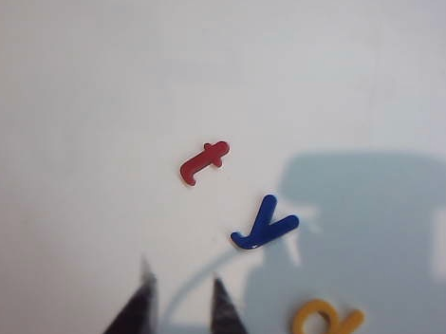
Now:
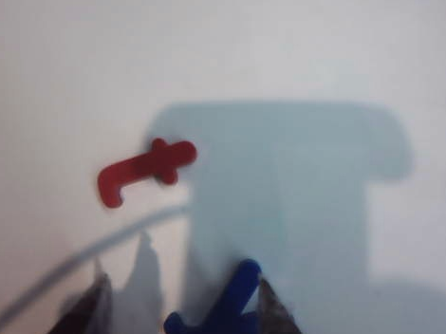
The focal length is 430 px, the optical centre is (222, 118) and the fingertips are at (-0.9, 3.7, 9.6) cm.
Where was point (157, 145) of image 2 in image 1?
[207, 146]
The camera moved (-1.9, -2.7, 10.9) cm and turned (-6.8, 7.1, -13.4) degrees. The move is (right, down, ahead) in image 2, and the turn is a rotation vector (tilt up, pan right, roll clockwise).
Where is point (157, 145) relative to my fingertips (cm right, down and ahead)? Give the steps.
Match in image 1: (207, 146)
Lens distortion: small
With the camera's turn undone = (207, 146) rotated by (6.8, -7.1, 13.4) degrees = (153, 85)
Disparity in y = 85 - 145 = -60 px
Pixels from centre = 85 - 118 = -33 px
Depth = (focal length * move down - pixels from centre * move ahead) / disparity = (430 * (-2.7) - (-33) * 10.9) / (-60) = (-1161 - (-359.7)) / (-60) = -801.3 / (-60) = 13.4 cm
Right of the camera = (x - centre x) * depth / focal length = (157 - 222) * 13.4 / 430 = -2.0 cm
Down from the camera = (y - centre y) * depth / focal length = (145 - 118) * 13.4 / 430 = 0.8 cm
Offset = (right, down, depth) - fingertips = (-2.0, 0.8, 13.4) - (-0.9, 3.7, 9.6) = (-1.1, -2.9, 3.8) cm
Would closing now pinch that exact spot? no
